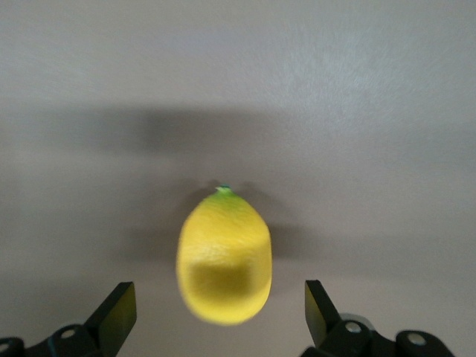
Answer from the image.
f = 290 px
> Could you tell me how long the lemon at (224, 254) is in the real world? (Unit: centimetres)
9.3 centimeters
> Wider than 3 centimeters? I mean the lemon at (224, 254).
yep
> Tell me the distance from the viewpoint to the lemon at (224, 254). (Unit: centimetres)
16.8 centimeters
